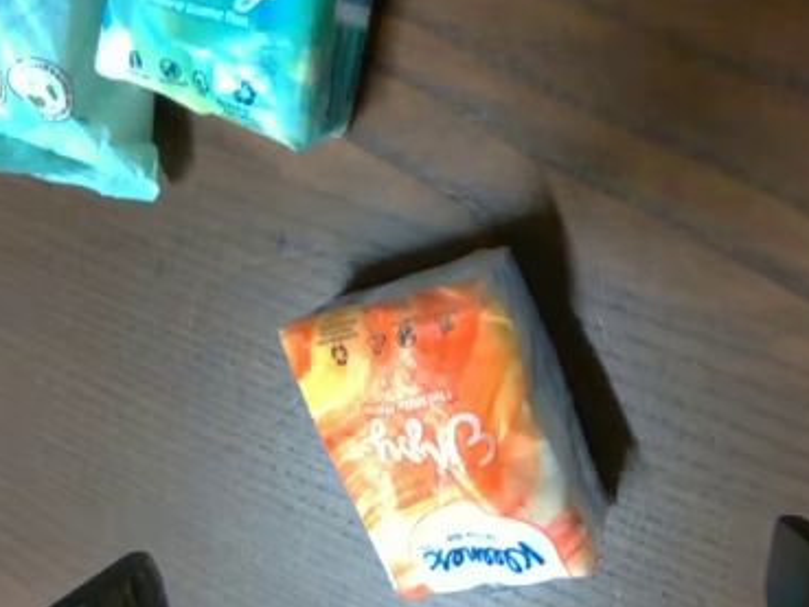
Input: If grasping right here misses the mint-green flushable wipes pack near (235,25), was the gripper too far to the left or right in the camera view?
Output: right
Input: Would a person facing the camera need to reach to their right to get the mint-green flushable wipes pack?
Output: yes
